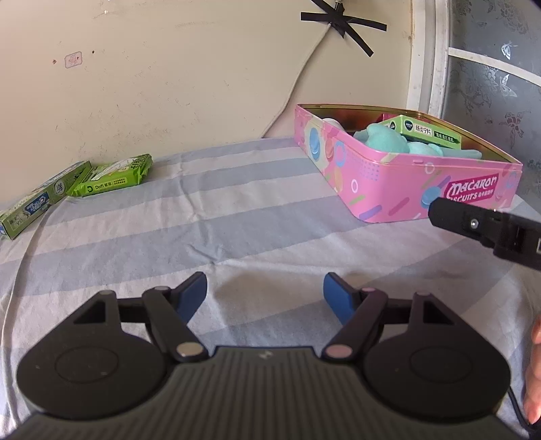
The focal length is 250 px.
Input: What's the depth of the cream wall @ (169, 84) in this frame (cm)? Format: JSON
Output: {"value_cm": 36.4}
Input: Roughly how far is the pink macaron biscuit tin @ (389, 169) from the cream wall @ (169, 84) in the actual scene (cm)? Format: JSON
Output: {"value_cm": 36.5}
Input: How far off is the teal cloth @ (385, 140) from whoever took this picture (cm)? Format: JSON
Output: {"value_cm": 23.7}
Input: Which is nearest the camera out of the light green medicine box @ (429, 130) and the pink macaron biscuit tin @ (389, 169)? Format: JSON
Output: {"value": "pink macaron biscuit tin"}
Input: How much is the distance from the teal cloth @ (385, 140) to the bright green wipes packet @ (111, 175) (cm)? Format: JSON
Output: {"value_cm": 34.6}
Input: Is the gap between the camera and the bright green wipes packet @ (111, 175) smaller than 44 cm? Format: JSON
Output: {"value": true}
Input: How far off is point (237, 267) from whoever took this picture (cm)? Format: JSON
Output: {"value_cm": 18.8}
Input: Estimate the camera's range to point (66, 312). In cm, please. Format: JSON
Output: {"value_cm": 14.0}
